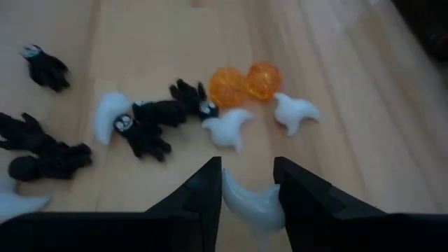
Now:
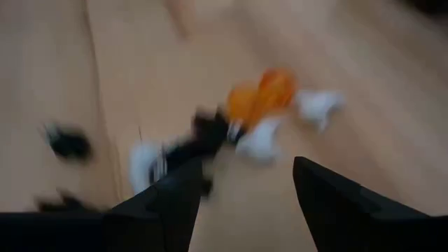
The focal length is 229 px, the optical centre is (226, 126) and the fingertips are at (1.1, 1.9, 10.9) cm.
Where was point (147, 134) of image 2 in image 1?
[124, 89]
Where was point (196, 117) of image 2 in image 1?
[174, 87]
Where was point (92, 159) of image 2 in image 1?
[65, 91]
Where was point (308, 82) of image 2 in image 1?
[291, 87]
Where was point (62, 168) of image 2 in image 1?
[34, 89]
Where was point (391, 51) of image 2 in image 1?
[384, 83]
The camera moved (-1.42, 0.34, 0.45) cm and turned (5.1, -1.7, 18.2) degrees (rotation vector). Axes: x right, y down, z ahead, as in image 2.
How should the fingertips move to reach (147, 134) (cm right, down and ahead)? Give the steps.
In image 1: (124, 89)
Lens distortion: small
With the camera's turn undone = (124, 89) rotated by (-5.1, 1.7, -18.2) degrees = (129, 142)
Disparity in x = 129 − 147 = -18 px
Pixels from centre = 129 − 226 = -97 px
Depth = (focal length × move right − pixels from centre × move ahead) ÷ disparity = (229 × (-1.42) − (-97) × 0.45) ÷ (-18) = (-325.18 − (-43.65)) ÷ (-18) = -281.53 ÷ (-18) = 15.6 cm
Right of the camera = (x − centre x) × depth ÷ focal length = (147 − 226) × 15.6 ÷ 229 = -5.4 cm
Down from the camera = (y − centre y) × depth ÷ focal length = (134 − 126) × 15.6 ÷ 229 = 0.5 cm
Offset = (right, down, depth) − fingertips = (-5.4, 0.5, 15.6) − (1.1, 1.9, 10.9) = (-6.5, -1.4, 4.7) cm
Is that point where the fingertips would close? no
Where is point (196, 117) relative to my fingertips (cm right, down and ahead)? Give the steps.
In image 1: (174, 87)
Lens distortion: small
With the camera's turn undone = (174, 87) rotated by (-5.1, 1.7, -18.2) degrees = (175, 124)
Disparity in x = 175 − 196 = -21 px
Pixels from centre = 175 − 226 = -51 px
Depth = (focal length × move right − pixels from centre × move ahead) ÷ disparity = (229 × (-1.42) − (-51) × 0.45) ÷ (-21) = (-325.18 − (-22.95)) ÷ (-21) = -302.23 ÷ (-21) = 14.4 cm
Right of the camera = (x − centre x) × depth ÷ focal length = (196 − 226) × 14.4 ÷ 229 = -1.9 cm
Down from the camera = (y − centre y) × depth ÷ focal length = (117 − 126) × 14.4 ÷ 229 = -0.6 cm
Offset = (right, down, depth) − fingertips = (-1.9, -0.6, 14.4) − (1.1, 1.9, 10.9) = (-3.0, -2.5, 3.5) cm
Is that point where the fingertips would close? no
